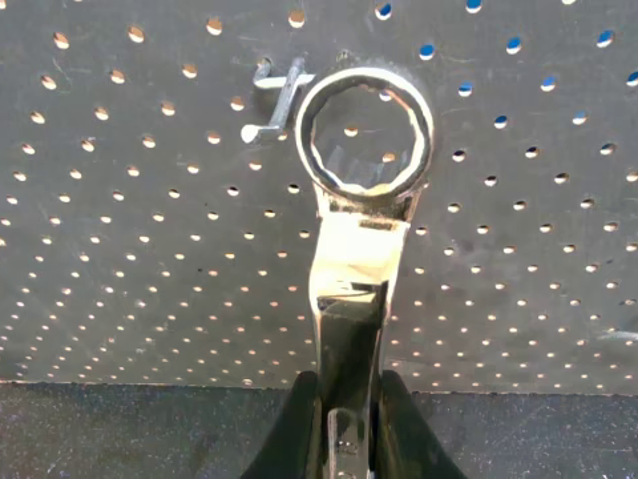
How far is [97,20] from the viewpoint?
13.7cm

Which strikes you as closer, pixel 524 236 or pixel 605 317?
pixel 524 236

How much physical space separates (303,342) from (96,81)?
0.17 metres

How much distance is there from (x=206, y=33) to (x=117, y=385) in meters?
0.29

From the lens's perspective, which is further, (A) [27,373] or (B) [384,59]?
(A) [27,373]

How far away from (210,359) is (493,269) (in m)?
0.19

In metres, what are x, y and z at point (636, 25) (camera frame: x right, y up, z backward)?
(0.092, 0.062, -0.120)

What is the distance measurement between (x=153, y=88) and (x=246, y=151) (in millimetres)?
38

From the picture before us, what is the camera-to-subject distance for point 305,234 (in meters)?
0.20

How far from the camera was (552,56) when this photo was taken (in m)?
0.13

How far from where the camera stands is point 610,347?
23.4 cm

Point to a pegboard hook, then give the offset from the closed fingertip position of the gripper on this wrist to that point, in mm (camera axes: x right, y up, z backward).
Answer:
(283, 103), offset (-16, 81, -48)

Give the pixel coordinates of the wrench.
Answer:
(354, 266)

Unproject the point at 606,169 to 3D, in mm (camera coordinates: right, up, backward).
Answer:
(107, 26, -154)

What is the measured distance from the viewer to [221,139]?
163mm

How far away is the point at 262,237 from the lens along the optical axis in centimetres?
19.9

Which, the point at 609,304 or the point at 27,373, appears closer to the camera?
the point at 609,304

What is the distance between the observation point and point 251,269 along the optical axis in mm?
217

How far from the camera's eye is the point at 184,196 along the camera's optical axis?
186 millimetres
